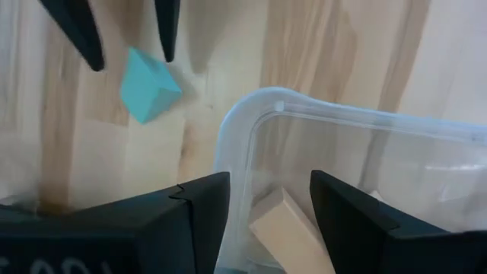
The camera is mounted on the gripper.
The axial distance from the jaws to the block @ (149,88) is 7 cm.
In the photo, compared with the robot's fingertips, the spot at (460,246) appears lower.
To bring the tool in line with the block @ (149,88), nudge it left.
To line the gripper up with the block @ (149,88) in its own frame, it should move 8 cm to the left and 3 cm up.
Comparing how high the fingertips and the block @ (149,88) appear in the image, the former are lower.
